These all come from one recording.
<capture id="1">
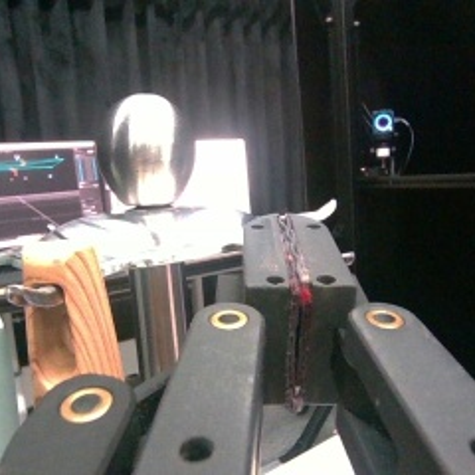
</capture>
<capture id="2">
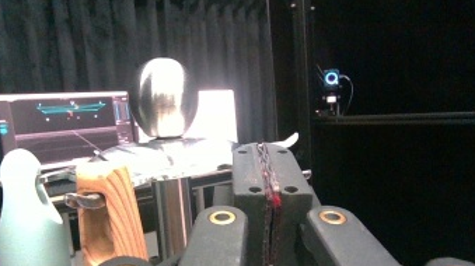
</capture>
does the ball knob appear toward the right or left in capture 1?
Left.

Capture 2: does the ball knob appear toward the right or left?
Left.

